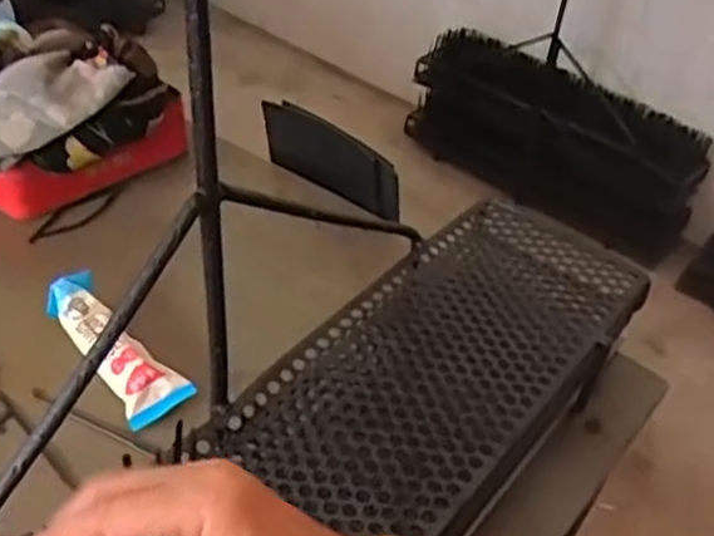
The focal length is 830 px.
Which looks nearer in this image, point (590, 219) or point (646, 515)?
point (646, 515)

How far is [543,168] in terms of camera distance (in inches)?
68.20

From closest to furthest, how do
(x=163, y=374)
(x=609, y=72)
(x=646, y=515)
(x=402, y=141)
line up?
(x=163, y=374), (x=646, y=515), (x=609, y=72), (x=402, y=141)

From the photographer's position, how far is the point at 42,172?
2.343ft

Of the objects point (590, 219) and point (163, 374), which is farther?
point (590, 219)

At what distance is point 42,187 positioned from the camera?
2.381 feet

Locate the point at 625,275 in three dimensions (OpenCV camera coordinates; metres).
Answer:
(0.202, 0.006, 0.629)

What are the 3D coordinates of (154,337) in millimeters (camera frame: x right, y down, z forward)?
(-154, 53, 628)

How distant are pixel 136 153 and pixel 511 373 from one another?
420 millimetres

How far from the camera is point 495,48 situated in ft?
5.857

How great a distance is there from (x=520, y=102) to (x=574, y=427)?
1.112m

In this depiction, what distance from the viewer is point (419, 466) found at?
0.468m

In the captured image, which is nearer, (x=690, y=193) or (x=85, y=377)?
(x=85, y=377)

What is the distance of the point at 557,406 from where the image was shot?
527 mm

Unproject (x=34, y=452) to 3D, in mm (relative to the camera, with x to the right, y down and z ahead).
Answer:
(-141, 80, 358)

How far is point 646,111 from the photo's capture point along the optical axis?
66.79 inches

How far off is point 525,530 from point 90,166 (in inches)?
18.87

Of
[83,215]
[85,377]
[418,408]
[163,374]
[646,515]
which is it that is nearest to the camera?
[85,377]

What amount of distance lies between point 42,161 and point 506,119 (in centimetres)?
114.2

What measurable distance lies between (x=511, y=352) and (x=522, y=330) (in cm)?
2.6

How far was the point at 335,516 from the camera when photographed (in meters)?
0.443

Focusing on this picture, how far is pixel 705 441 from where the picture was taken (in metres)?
1.356

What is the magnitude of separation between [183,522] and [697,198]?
159.4cm
